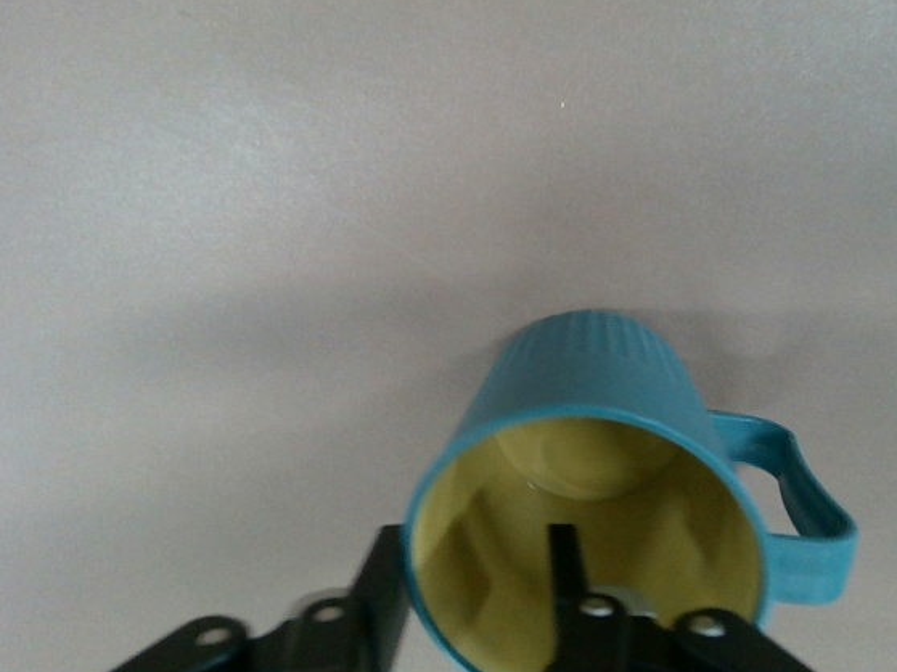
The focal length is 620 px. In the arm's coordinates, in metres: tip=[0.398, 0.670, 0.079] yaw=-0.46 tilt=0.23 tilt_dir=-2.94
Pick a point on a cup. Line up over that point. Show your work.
Cup: at (595, 491)
Where the gripper would land: (496, 509)
Error right in the image ≈ 0.028 m
Error up in the image ≈ -0.009 m (measured parallel to the ground, though from here the point appears above the landing spot)
Image right, in the arm's axes = (cos(yaw), sin(yaw)) = (cos(-0.46), sin(-0.46)) = (0.896, -0.444)
Image up, in the arm's axes = (-sin(yaw), cos(yaw)) = (0.444, 0.896)
Move = error right × image right + error up × image up = 0.028 × (0.896, -0.444) + (-0.009) × (0.444, 0.896) = (0.021, -0.020) m
Target = tip + move = (0.398, 0.670) + (0.021, -0.020) = (0.419, 0.650) m
Distance to move = √(0.021² + (-0.020)²) = 0.029 m
Lined up before moving (within 0.02 m)? 0.029 ≥ 0.02, so no
